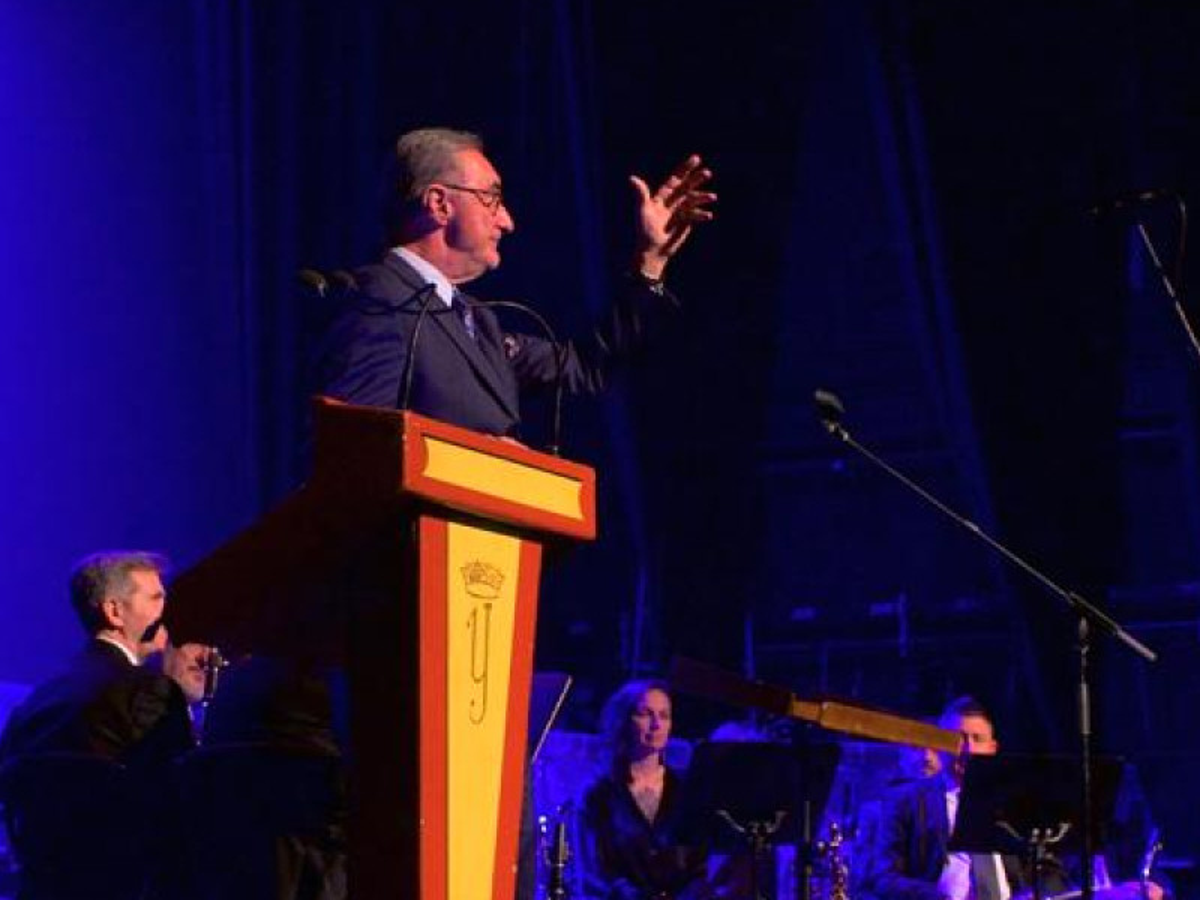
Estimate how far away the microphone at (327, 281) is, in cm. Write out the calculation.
Edges: (298, 280), (357, 283)
Physical span parallel to the image plane: about 8.7 cm
Span in pixels = sqrt((357 - 298)^2 + (283 - 280)^2) = 59 px
Focal length: about 3540 px
Depth = focal length * physical span / span in pixels = 3540 * 8.7 / 59 = 522.0 cm
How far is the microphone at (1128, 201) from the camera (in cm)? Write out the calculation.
Edges: (1087, 212), (1179, 193)
Physical span parallel to the image plane: about 24.1 cm
Span in pixels = sqrt((1179 - 1087)^2 + (212 - 193)^2) = 94 px
Depth = focal length * physical span / span in pixels = 3540 * 24.1 / 94 = 907.6 cm
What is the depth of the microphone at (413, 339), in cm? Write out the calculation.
Edges: (428, 282), (401, 409)
Physical span parallel to the image plane: about 17.9 cm
Span in pixels = sqrt((428 - 401)^2 + (409 - 282)^2) = 130 px
Depth = focal length * physical span / span in pixels = 3540 * 17.9 / 130 = 487.4 cm
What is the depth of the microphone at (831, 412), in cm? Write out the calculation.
Edges: (822, 388), (839, 435)
Physical span parallel to the image plane: about 11.6 cm
Span in pixels = sqrt((839 - 822)^2 + (435 - 388)^2) = 50 px
Depth = focal length * physical span / span in pixels = 3540 * 11.6 / 50 = 821.3 cm
